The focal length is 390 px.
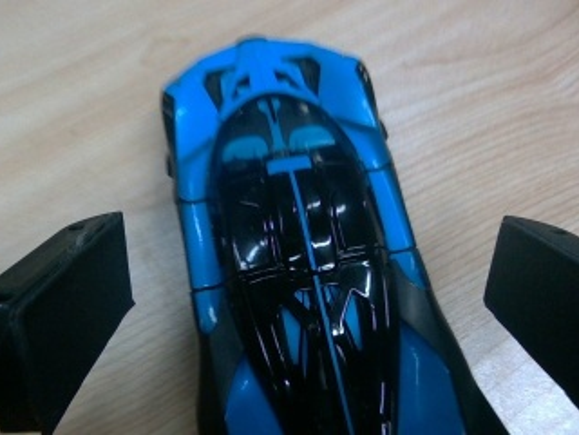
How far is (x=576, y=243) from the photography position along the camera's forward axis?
7.7 cm

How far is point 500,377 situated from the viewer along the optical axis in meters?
0.12

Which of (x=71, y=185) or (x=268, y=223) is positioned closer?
(x=268, y=223)

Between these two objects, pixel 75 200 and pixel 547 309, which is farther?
pixel 75 200

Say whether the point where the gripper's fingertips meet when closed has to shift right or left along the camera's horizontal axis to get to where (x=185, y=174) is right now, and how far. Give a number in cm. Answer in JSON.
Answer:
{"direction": "left", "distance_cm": 3.3}

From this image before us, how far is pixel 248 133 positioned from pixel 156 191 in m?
0.05

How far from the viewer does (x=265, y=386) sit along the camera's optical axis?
0.255 ft

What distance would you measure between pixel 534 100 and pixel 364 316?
12.0 centimetres

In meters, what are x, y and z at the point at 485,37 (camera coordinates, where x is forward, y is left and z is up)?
(0.163, -0.080, 0.073)

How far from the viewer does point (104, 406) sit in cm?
11.3

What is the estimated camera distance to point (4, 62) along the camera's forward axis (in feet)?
0.50

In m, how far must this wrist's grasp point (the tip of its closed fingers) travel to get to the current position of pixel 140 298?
0.06

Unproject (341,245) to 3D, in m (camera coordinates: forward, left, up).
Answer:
(0.085, -0.011, -0.006)

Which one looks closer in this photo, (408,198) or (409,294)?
(409,294)

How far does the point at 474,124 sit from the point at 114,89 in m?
0.14

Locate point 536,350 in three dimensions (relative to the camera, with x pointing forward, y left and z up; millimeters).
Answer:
(83, -51, -27)

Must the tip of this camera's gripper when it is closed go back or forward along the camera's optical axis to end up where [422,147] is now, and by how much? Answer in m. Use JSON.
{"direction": "forward", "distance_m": 0.031}

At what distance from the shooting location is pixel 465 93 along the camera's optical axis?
0.15 meters

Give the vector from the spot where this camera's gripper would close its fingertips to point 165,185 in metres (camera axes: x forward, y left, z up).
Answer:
(0.023, 0.048, 0.019)

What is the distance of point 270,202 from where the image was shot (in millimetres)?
88

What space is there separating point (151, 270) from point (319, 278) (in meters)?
0.07

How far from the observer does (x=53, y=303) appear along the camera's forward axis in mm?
64

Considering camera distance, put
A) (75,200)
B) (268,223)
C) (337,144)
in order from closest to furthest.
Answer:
(268,223) < (337,144) < (75,200)

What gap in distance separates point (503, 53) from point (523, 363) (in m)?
0.12

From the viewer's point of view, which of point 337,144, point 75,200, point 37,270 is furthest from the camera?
point 75,200

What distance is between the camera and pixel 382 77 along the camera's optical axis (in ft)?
0.51
